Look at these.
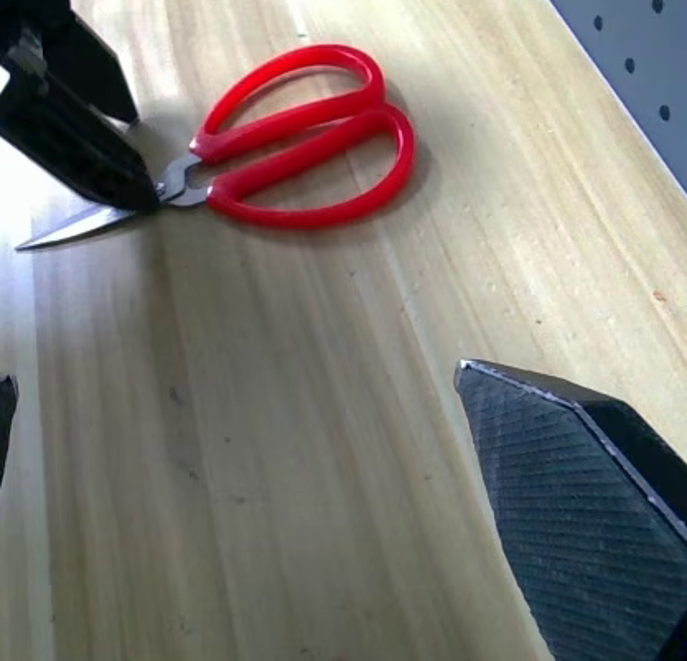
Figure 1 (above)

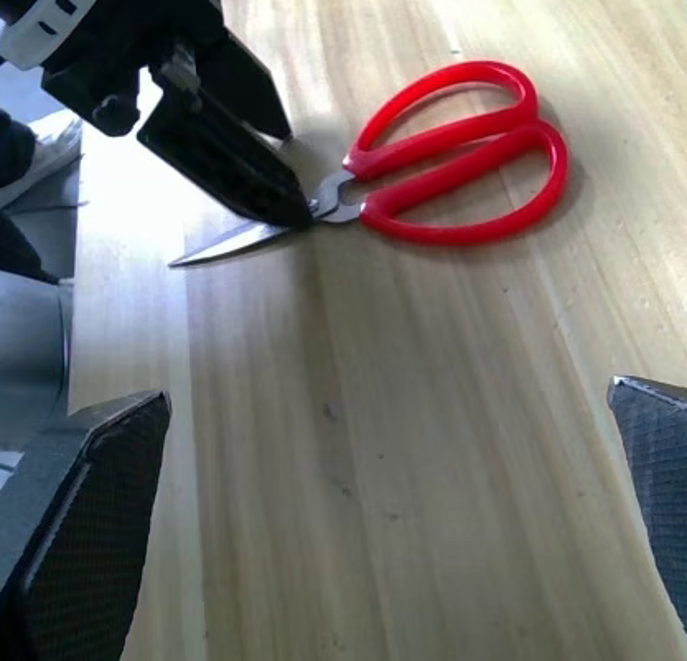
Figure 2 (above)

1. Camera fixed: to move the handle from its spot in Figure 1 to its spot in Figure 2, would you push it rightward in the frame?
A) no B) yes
B
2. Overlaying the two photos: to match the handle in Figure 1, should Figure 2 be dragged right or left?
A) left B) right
A
